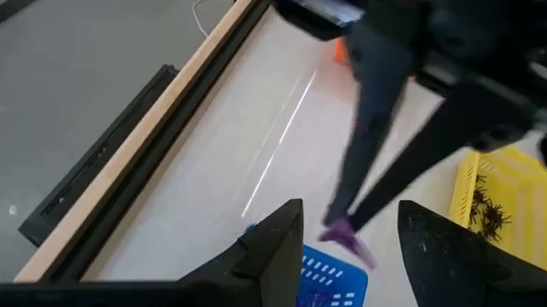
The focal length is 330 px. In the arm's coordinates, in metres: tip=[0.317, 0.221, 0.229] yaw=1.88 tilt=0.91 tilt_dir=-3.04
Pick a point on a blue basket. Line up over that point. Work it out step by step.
Blue basket: at (332, 291)
Where the gripper would land: (334, 233)
Offset right in the picture ≈ 0.056 m
Offset up in the picture ≈ 0.009 m (as if seen from straight overhead; perspective puts the point's pixel below the landing spot)
Picture right, in the arm's axes = (cos(yaw), sin(yaw)) = (cos(1.88), sin(1.88)) = (-0.304, 0.953)
Picture up, in the arm's axes = (-sin(yaw), cos(yaw)) = (-0.953, -0.304)
Move = offset right × picture right + offset up × picture up = 0.056 × (-0.304, 0.953) + 0.009 × (-0.953, -0.304) = (-0.026, 0.051) m
New position = tip + move = (0.317, 0.221) + (-0.026, 0.051) = (0.291, 0.272) m
Length of the move = √((-0.026)² + 0.051²) = 0.057 m
Lined up before the move (within 0.02 m)? 0.057 ≥ 0.02, so no
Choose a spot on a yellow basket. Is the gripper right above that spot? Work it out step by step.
Yellow basket: at (520, 185)
Where the gripper would land: (334, 233)
Offset right in the picture ≈ 0.324 m
Offset up in the picture ≈ 0.154 m
Picture right, in the arm's axes = (cos(yaw), sin(yaw)) = (cos(1.88), sin(1.88)) = (-0.304, 0.953)
Picture up, in the arm's axes = (-sin(yaw), cos(yaw)) = (-0.953, -0.304)
Move = offset right × picture right + offset up × picture up = 0.324 × (-0.304, 0.953) + 0.154 × (-0.953, -0.304) = (-0.245, 0.262) m
New position = tip + move = (0.317, 0.221) + (-0.245, 0.262) = (0.072, 0.483) m
Length of the move = √((-0.245)² + 0.262²) = 0.359 m
Lined up (within 0.02 m)? 0.359 ≥ 0.02, so no
